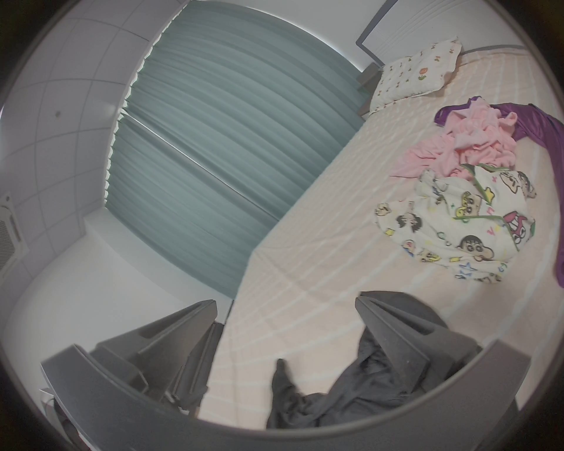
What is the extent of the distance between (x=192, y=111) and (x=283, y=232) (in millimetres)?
1491

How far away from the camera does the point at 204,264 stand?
2058 millimetres

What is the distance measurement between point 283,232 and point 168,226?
5.644 feet

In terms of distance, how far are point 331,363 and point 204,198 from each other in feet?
5.811

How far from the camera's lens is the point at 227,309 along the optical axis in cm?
221.7

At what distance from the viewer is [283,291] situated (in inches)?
21.54

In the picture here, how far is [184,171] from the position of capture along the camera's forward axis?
144.5 centimetres

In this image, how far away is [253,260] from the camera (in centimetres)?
124.9

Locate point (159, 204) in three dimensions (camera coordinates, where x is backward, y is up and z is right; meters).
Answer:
(-1.640, 0.278, -1.583)

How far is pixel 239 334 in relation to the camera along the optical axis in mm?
606

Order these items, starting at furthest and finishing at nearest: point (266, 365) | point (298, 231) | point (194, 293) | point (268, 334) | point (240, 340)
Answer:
1. point (194, 293)
2. point (298, 231)
3. point (240, 340)
4. point (268, 334)
5. point (266, 365)

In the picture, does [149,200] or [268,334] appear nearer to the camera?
[268,334]

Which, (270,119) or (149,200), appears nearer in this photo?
(270,119)

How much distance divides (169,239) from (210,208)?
35.61 inches

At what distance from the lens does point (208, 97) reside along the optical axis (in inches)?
43.43

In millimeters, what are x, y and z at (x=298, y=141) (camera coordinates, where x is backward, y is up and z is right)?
(-1295, 779, 160)

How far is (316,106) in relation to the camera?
3.738ft

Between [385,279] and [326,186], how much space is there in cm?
68.0

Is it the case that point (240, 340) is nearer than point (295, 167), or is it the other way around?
point (240, 340)

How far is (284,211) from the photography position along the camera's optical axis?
162.5cm

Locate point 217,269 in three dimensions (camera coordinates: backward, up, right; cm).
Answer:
(-209.4, -63.3, -93.7)

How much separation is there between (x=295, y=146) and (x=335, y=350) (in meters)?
1.460

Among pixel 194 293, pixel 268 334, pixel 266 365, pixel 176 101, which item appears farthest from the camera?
pixel 194 293
